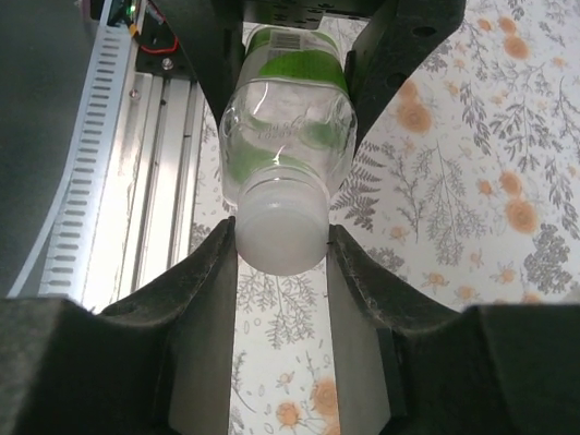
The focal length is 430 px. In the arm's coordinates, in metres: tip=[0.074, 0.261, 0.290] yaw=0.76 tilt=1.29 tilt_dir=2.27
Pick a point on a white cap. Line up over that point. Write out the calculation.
White cap: pixel (281, 231)
Where the gripper would land: (284, 233)
Error right in the picture ≈ -0.003 m
Error up in the picture ≈ -0.004 m
Picture right, in the arm's axes = (cos(yaw), sin(yaw)) = (cos(0.76), sin(0.76)) = (0.725, 0.689)
Picture up, in the arm's axes = (-sin(yaw), cos(yaw)) = (-0.689, 0.725)
Move = error right × picture right + error up × picture up = -0.003 × (0.725, 0.689) + (-0.004) × (-0.689, 0.725) = (0.001, -0.005) m
Target = tip + move = (0.074, 0.261) + (0.001, -0.005) = (0.075, 0.256) m
Distance to move = √(0.001² + (-0.005)²) = 0.005 m
Lined up before moving (within 0.02 m)? 0.005 < 0.02, so yes
